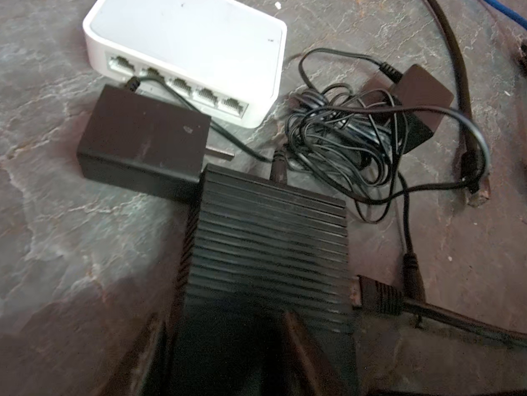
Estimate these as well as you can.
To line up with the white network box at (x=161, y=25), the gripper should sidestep left.
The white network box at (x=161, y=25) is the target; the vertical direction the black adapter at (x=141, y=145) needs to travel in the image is up.
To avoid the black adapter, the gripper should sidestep right.
